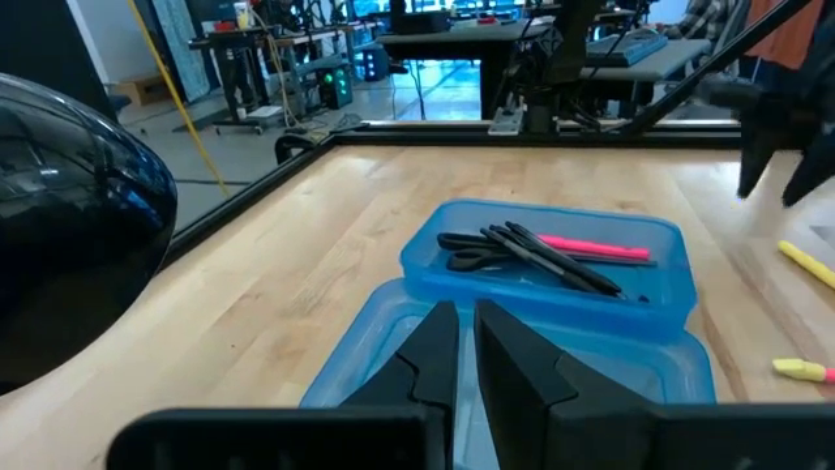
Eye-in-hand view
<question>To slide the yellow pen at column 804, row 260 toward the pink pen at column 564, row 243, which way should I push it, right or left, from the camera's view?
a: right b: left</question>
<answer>b</answer>
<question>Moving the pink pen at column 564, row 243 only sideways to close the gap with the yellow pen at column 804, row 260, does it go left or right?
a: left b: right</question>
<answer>b</answer>
